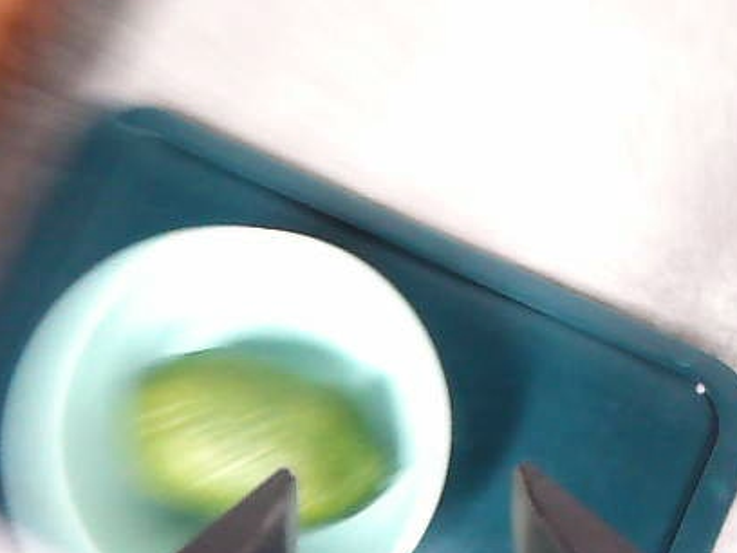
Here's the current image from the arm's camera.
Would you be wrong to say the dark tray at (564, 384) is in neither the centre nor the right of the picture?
yes
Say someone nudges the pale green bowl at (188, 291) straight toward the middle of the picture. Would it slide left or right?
right
